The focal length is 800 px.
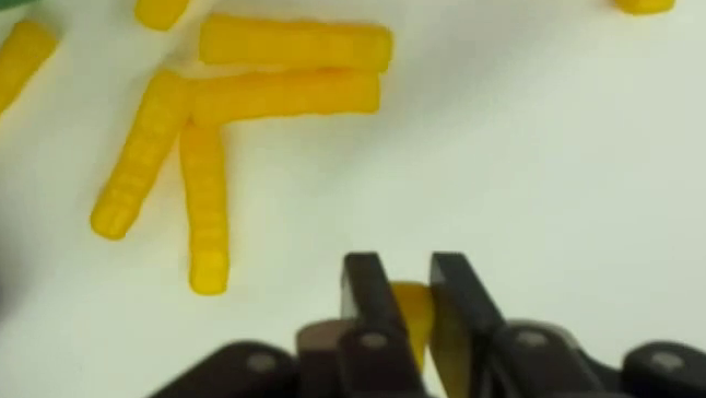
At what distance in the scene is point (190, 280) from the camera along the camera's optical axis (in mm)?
240

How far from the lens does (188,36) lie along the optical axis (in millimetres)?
223

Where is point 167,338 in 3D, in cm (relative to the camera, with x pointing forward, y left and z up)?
(25.9, 6.1, -4.6)

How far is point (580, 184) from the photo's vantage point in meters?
0.256

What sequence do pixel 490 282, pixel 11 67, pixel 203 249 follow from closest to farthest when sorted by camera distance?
pixel 11 67, pixel 203 249, pixel 490 282

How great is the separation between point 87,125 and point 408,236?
10.4 centimetres

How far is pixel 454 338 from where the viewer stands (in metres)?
0.150

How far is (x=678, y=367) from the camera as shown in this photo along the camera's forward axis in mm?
124

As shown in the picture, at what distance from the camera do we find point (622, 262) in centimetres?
26.8

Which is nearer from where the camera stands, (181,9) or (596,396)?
(596,396)

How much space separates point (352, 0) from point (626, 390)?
13.6 centimetres

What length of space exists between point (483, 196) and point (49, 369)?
0.152m

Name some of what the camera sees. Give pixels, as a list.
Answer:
- yellow stick [414,319]

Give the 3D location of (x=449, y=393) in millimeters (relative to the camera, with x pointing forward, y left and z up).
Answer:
(155, -18, -37)

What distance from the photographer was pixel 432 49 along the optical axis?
234mm

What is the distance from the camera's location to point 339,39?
0.723ft

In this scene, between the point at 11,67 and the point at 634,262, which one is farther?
the point at 634,262

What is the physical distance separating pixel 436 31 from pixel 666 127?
0.251ft
